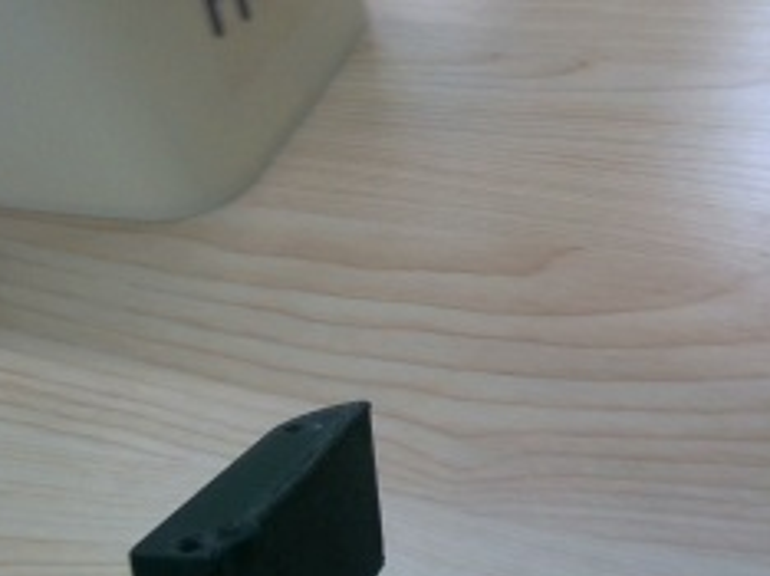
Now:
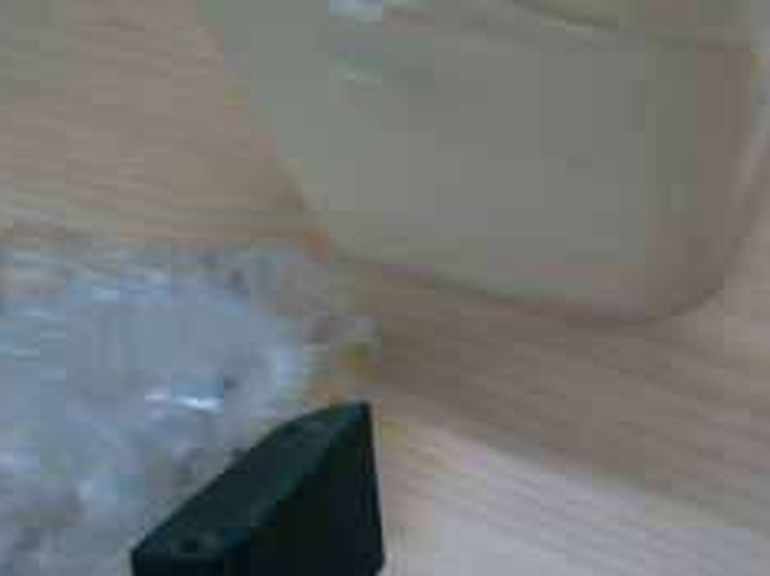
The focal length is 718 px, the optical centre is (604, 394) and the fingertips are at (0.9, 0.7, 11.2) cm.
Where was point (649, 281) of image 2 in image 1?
[156, 178]
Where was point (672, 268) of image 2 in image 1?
[173, 163]
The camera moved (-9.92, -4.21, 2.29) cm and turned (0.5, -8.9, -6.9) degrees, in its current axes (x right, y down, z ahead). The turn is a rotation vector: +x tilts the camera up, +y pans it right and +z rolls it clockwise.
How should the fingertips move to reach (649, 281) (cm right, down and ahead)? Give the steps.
Same point in image 1: (156, 178)
Lens distortion: small
With the camera's turn undone = (156, 178) rotated by (-0.5, 8.9, 6.9) degrees = (325, 159)
Parallax in x = 325 − 649 = -324 px
Pixels from centre = 325 − 604 = -279 px
Depth = (focal length × move right − pixels from centre × move ahead) ÷ parallax = (718 × (-9.92) − (-279) × 2.29) ÷ (-324) = (-7122.56 − (-638.91)) ÷ (-324) = -6483.65 ÷ (-324) = 20.0 cm
Right of the camera = (x − centre x) × depth ÷ focal length = (649 − 604) × 20.0 ÷ 718 = 1.3 cm
Down from the camera = (y − centre y) × depth ÷ focal length = (281 − 394) × 20.0 ÷ 718 = -3.1 cm
Offset = (right, down, depth) − fingertips = (1.3, -3.1, 20.0) − (0.9, 0.7, 11.2) = (0.4, -3.8, 8.8) cm
Between the fingers? no
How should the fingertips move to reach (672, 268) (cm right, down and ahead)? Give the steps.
Same point in image 1: (173, 163)
Lens distortion: small
With the camera's turn undone = (173, 163) rotated by (-0.5, 8.9, 6.9) degrees = (341, 146)
Parallax in x = 341 − 672 = -331 px
Pixels from centre = 341 − 604 = -263 px
Depth = (focal length × move right − pixels from centre × move ahead) ÷ parallax = (718 × (-9.92) − (-263) × 2.29) ÷ (-331) = (-7122.56 − (-602.27)) ÷ (-331) = -6520.29 ÷ (-331) = 19.7 cm
Right of the camera = (x − centre x) × depth ÷ focal length = (672 − 604) × 19.7 ÷ 718 = 1.9 cm
Down from the camera = (y − centre y) × depth ÷ focal length = (268 − 394) × 19.7 ÷ 718 = -3.5 cm
Offset = (right, down, depth) − fingertips = (1.9, -3.5, 19.7) − (0.9, 0.7, 11.2) = (1.0, -4.2, 8.5) cm
Between the fingers? no
